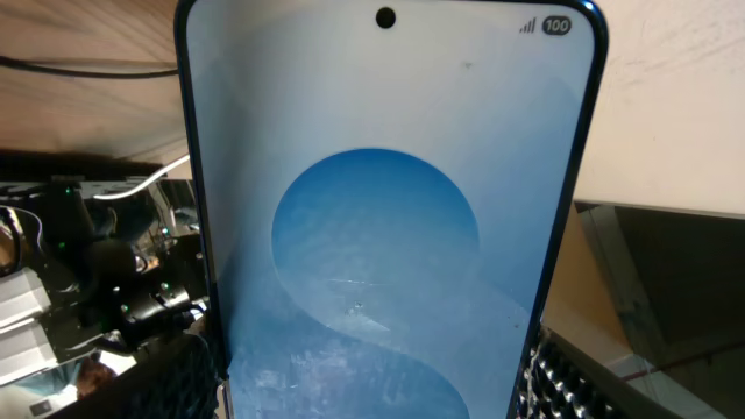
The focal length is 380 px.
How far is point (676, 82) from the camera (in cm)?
50.1
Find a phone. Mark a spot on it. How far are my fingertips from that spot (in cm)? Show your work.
Where the fingertips would meet: pixel (371, 343), depth: about 9.5 cm
Phone: pixel (389, 115), depth: about 7.4 cm
Forward = object depth - fingertip depth = 7.4 - 9.5 = -2.1 cm
Right of the fingertips: about 0.4 cm
Down from the fingertips: about -5.2 cm
Straight-line distance = sqrt(forward^2 + right^2 + down^2) = sqrt((-2.1)^2 + 0.4^2 + (-5.2)^2) = 5.6 cm
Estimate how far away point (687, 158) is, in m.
0.54
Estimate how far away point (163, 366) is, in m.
0.07
